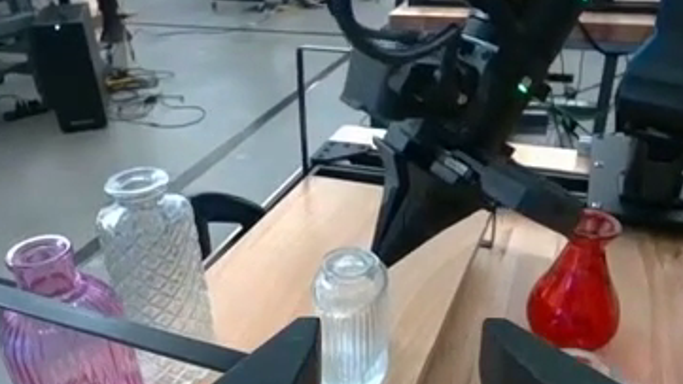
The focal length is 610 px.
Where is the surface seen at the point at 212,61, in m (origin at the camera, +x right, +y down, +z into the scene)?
(-0.956, -0.966, 4.682)

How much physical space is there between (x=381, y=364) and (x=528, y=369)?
284 mm

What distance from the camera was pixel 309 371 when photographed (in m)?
0.085

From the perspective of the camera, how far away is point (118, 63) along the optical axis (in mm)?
4126

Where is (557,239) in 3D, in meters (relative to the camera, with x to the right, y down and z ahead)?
(0.218, 0.048, 0.612)

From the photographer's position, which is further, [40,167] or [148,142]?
[148,142]

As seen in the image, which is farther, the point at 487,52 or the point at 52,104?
the point at 52,104

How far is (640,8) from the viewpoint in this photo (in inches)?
61.11

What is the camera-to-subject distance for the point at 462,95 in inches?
13.17

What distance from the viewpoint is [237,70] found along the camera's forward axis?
440.6cm

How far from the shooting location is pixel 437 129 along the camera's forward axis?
1.149 feet

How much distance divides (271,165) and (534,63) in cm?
263.1

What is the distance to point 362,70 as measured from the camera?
13.25 inches

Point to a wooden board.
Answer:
[445,350]

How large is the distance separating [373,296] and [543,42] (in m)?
0.166

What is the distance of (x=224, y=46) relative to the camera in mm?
5027

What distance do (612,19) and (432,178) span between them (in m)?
1.387

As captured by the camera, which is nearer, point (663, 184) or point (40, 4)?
point (663, 184)
